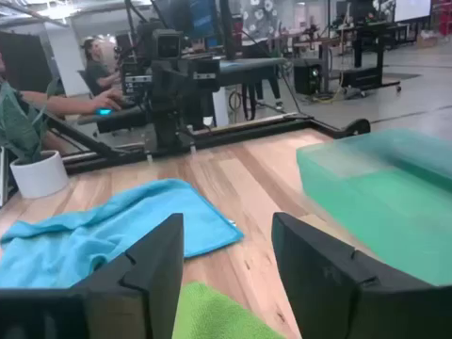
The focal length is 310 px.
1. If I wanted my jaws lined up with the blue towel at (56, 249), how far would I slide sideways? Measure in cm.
21.4 cm to the left
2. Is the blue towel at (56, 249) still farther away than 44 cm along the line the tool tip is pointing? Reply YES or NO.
NO
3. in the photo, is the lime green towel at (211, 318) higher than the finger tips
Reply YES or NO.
NO
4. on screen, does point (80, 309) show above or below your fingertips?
below
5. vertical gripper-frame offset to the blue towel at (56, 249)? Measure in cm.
20.1 cm down
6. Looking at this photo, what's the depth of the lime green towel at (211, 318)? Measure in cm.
27.6 cm
